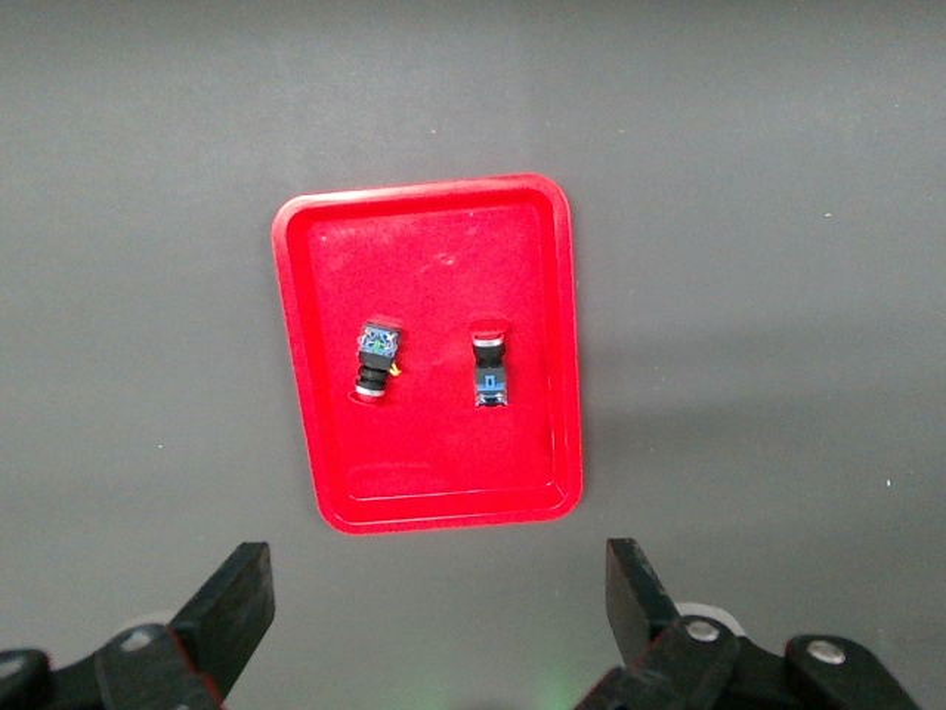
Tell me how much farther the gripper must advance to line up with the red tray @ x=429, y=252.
388 mm
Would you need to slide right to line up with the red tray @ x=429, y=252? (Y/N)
N
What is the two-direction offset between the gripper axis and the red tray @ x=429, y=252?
left: 36 mm, up: 131 mm
